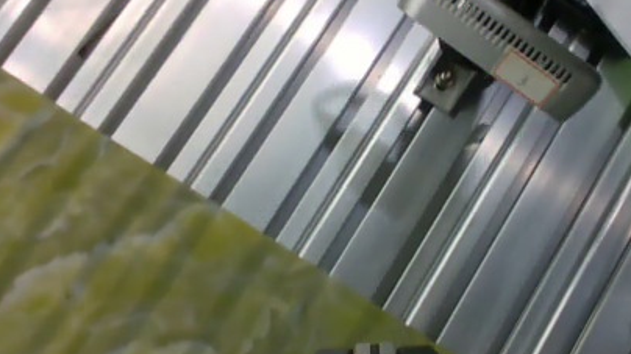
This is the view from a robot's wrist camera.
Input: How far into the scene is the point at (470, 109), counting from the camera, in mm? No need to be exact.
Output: 457
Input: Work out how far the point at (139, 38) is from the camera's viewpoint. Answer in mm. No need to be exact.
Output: 460
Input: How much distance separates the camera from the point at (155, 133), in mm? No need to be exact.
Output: 454
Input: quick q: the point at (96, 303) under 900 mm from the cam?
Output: yes
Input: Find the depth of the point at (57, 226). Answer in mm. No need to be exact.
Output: 447
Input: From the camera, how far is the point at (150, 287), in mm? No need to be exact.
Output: 443
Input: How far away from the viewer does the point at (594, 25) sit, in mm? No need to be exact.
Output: 447
